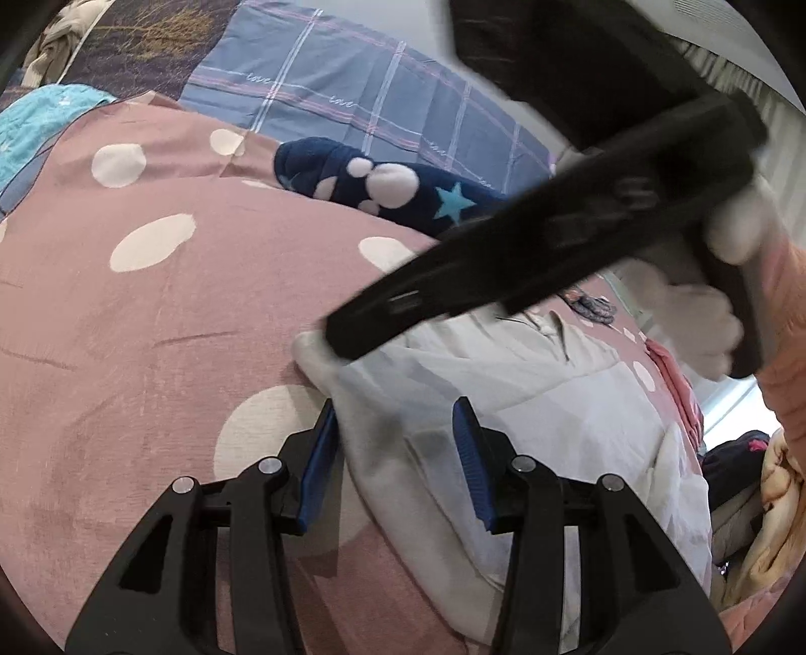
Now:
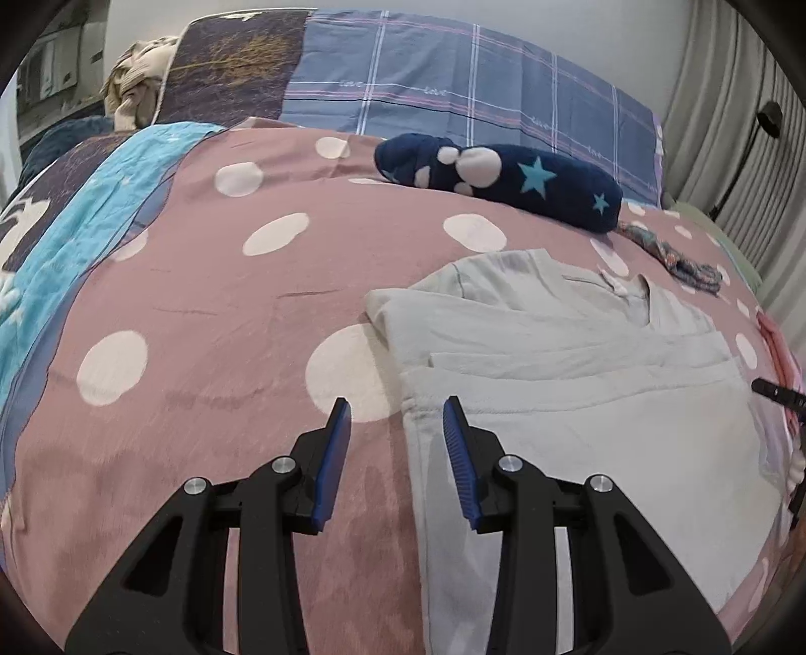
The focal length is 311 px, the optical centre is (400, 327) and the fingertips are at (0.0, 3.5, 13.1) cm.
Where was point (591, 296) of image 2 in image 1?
[522, 336]
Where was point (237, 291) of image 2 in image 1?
[98, 328]
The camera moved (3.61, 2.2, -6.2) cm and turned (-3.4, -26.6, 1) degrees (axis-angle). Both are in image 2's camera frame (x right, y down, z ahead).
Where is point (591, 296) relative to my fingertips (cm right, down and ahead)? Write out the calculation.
In image 1: (522, 336)
Lens distortion: too large to triangulate
Depth ≈ 25.5 cm
Right of the camera ≈ 18.2 cm
Down from the camera ≈ -3.0 cm
From the fingertips = (right, down, depth) - fingertips = (18.2, -3.0, 25.5) - (0.0, 3.5, 13.1) = (18.2, -6.5, 12.4) cm
Between the fingers? no
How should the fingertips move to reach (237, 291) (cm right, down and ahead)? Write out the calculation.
In image 1: (98, 328)
Lens distortion: too large to triangulate
Depth ≈ 21.6 cm
Right of the camera ≈ -12.6 cm
Down from the camera ≈ -2.8 cm
From the fingertips = (right, down, depth) - fingertips = (-12.6, -2.8, 21.6) - (0.0, 3.5, 13.1) = (-12.6, -6.3, 8.5) cm
Between the fingers? no
